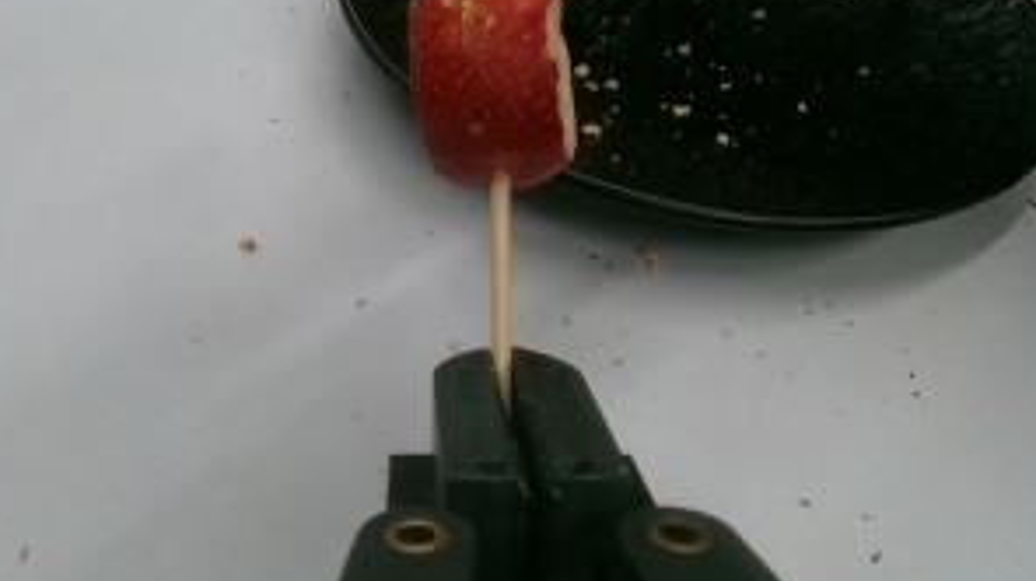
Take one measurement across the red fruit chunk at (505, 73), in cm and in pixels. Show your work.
Real size ≈ 2.0 cm
Opposite edges: (411, 81), (568, 68)
Apparent size = √((568 − 411)² + (81 − 68)²) = 158 px
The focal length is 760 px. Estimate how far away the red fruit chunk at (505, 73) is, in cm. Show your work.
Distance from the camera = focal length × real size ÷ apparent size = 760 × 2.0 ÷ 158 = 9.6 cm
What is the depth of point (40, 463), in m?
0.147
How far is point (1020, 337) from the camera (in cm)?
17.9
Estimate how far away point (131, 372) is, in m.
0.160
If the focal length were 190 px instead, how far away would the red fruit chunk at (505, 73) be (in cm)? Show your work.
Distance from the camera = focal length × real size ÷ apparent size = 190 × 2.0 ÷ 158 = 2.4 cm
